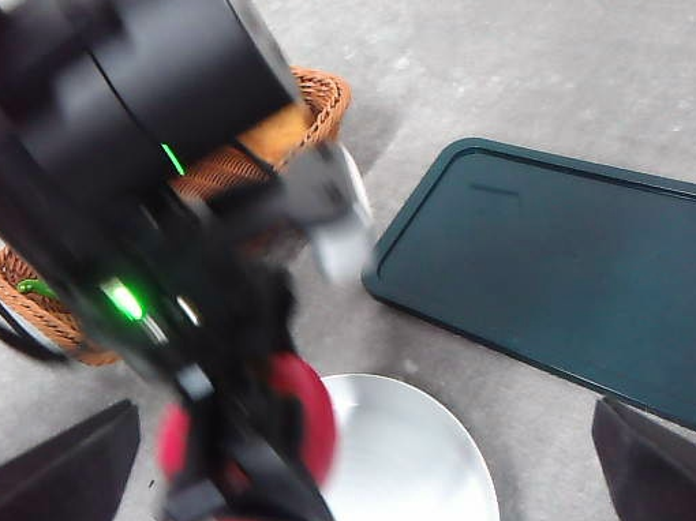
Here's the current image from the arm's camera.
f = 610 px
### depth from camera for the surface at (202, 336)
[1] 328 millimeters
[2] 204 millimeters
[2] 204 millimeters

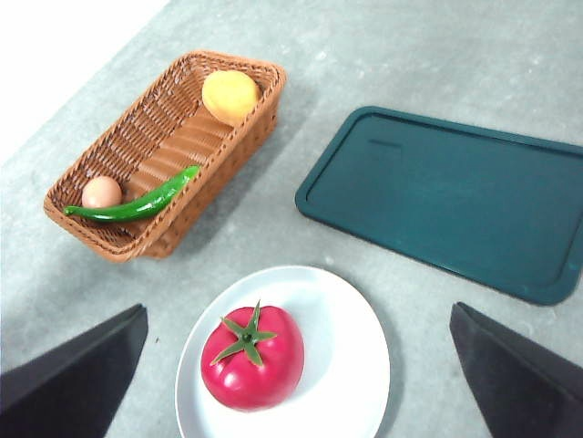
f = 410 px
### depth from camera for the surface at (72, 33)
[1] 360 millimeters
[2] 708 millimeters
[2] 708 millimeters

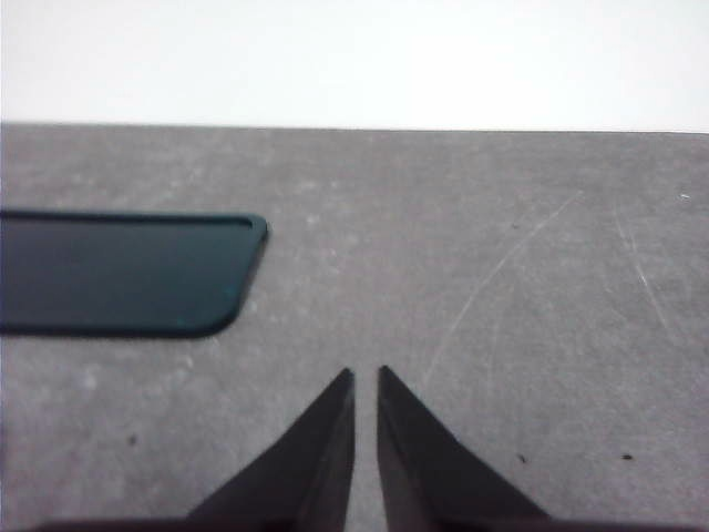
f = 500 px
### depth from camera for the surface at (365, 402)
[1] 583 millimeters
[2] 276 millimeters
[2] 276 millimeters

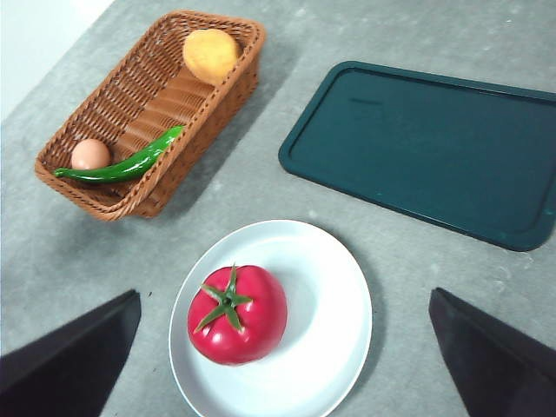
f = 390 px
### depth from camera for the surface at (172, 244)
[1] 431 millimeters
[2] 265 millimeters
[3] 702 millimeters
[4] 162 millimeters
[1] 431 millimeters

